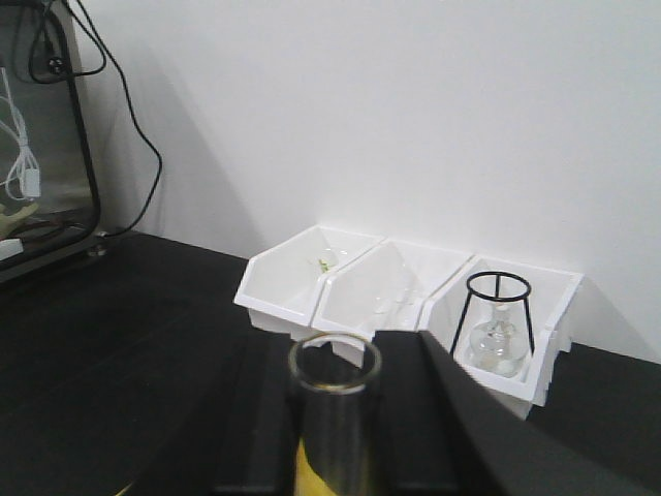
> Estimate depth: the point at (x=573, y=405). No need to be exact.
63 centimetres.
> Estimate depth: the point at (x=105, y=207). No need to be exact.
117 centimetres.
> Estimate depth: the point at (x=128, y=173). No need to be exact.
126 centimetres.
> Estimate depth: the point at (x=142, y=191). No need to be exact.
126 centimetres.
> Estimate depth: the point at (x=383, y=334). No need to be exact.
11 centimetres.
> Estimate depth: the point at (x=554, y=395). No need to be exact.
65 centimetres.
